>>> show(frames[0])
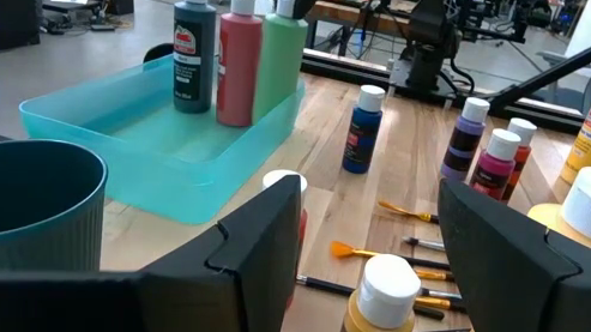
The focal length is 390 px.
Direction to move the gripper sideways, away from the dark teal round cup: right.
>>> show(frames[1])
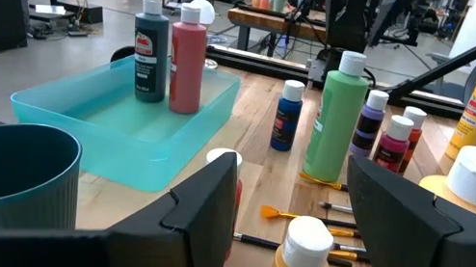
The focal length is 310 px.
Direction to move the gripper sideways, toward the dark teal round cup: left.
